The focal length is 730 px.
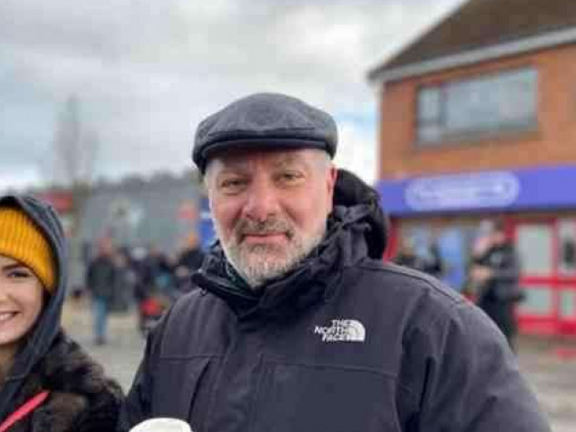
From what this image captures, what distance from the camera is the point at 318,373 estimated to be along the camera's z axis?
1.53 metres

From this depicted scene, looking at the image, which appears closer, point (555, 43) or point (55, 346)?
point (55, 346)

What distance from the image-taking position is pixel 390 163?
17.5m

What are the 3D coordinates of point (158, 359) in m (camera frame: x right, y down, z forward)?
(-0.32, 0.35, 1.78)

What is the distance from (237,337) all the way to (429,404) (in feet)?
1.46

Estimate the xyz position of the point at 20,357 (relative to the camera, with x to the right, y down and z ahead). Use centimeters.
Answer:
(-70, 37, 187)

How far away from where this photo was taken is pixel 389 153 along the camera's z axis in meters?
17.6

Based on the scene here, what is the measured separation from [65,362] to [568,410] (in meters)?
7.55

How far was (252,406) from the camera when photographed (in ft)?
5.00

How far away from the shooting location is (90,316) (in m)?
17.1

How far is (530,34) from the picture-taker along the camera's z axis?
49.7ft

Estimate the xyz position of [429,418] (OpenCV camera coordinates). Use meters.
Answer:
(0.28, 0.40, 1.46)

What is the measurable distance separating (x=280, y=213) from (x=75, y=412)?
2.40 feet

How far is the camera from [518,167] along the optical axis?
1511 centimetres

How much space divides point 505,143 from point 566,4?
3.12 meters

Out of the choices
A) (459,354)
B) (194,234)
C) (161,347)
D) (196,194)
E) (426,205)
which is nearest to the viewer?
(459,354)

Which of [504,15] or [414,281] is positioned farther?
[504,15]

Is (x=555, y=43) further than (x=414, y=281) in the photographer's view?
Yes

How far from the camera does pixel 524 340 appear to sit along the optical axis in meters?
14.2

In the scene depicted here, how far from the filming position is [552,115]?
48.9 feet

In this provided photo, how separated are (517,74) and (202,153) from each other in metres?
14.9

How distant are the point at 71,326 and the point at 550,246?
32.0ft

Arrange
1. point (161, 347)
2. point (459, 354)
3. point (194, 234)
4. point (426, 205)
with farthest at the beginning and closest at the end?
point (426, 205) > point (194, 234) > point (161, 347) > point (459, 354)
